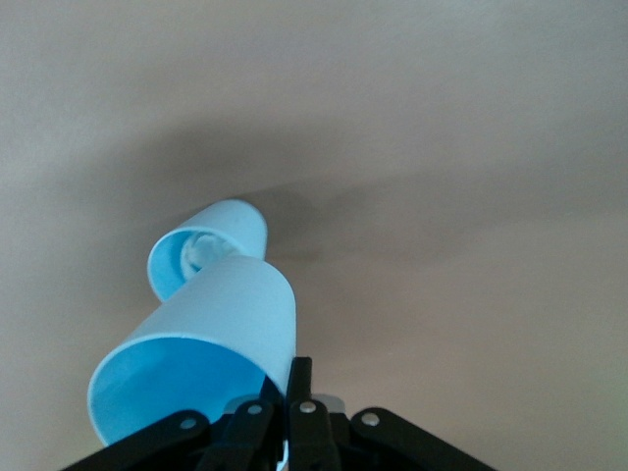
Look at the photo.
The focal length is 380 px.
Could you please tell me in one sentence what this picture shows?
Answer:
The picture shows two light blue cups on a plain greyish-beige surface, with a black gripper at the nearer cup.
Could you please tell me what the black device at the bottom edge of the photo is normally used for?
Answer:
Gripping and picking up objects.
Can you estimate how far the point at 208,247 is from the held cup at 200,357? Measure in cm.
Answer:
10.7
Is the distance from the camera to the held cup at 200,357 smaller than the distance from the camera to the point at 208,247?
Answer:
yes
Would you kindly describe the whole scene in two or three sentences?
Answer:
Two light blue cups appear close together against a plain greyish-beige surface, with soft shadows spreading beyond them. The black jaws of a gripper reach in from the bottom edge and meet the rim of the nearer cup. The rest of the surface is empty.
